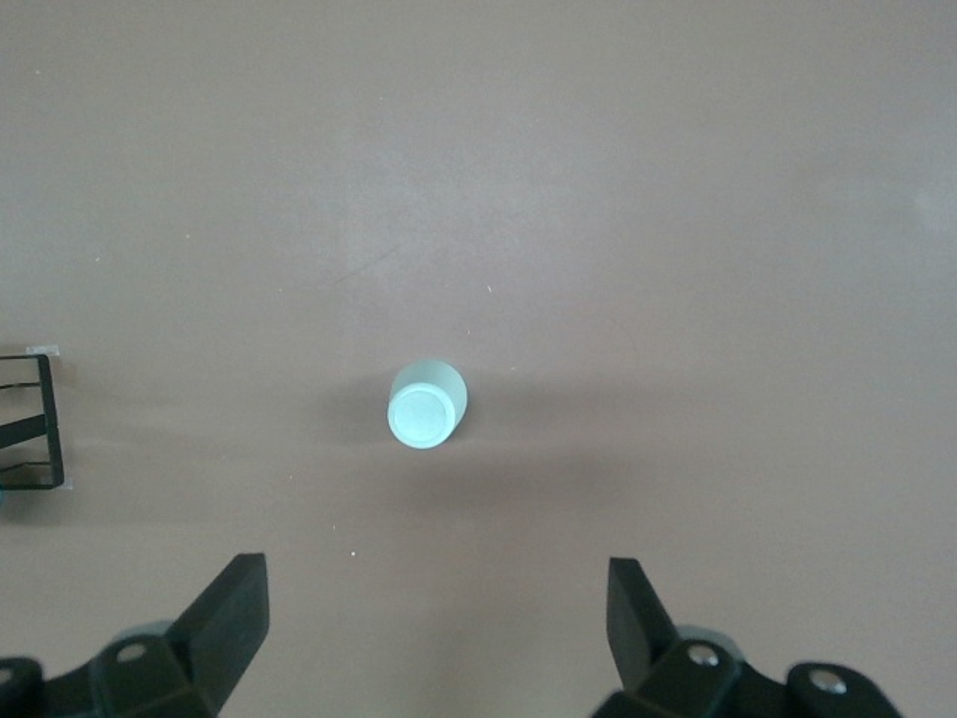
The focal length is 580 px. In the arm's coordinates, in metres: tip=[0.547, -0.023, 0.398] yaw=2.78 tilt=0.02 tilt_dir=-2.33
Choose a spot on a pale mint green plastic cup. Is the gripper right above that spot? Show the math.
Pale mint green plastic cup: pixel (429, 395)
Going straight down, the gripper lands at: (463, 385)
Error right in the image ~ -0.027 m
Error up in the image ~ 0.001 m
Image right, in the arm's axes = (cos(yaw), sin(yaw)) = (cos(2.78), sin(2.78)) = (-0.935, 0.354)
Image up, in the arm's axes = (-sin(yaw), cos(yaw)) = (-0.354, -0.935)
Move = error right * image right + error up * image up = -0.027 * (-0.935, 0.354) + 0.001 * (-0.354, -0.935) = (0.025, -0.010) m
Goal = tip + move = (0.547, -0.023) + (0.025, -0.010) = (0.572, -0.033) m
Length of the move = sqrt(0.025**2 + (-0.010)**2) = 0.027 m
Lined up (within 0.02 m)? 0.027 >= 0.02, so no
